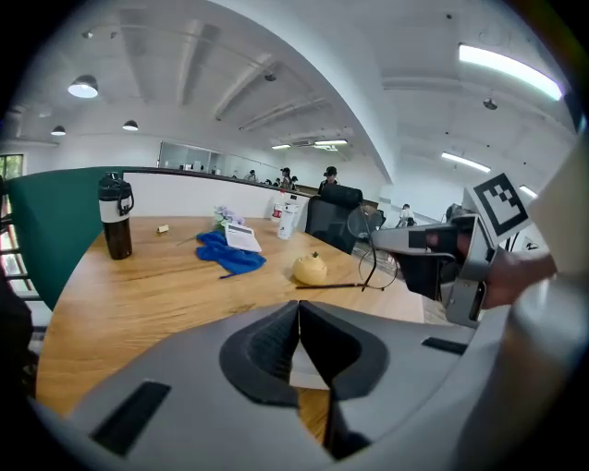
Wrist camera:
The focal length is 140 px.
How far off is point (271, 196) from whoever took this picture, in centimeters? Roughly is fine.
93 centimeters
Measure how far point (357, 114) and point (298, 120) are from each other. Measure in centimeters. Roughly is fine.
286 centimeters
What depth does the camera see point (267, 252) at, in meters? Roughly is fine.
0.50 meters
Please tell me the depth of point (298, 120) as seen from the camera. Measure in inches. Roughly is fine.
133 inches
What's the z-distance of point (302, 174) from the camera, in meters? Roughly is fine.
5.09 meters
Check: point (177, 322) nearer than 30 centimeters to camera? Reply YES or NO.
YES
